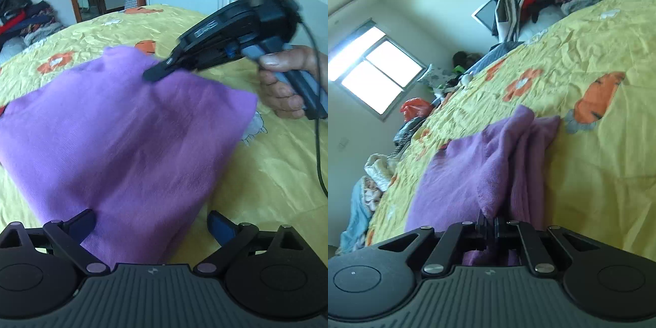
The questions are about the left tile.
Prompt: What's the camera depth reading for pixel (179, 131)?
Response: 7.0 inches.

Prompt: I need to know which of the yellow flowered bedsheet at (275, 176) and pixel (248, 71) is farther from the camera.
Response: Pixel (248, 71).

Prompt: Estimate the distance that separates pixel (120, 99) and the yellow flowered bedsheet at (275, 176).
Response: 7.2 inches.

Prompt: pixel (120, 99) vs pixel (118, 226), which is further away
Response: Pixel (120, 99).

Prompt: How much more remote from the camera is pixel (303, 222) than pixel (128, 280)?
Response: 3.3 inches.

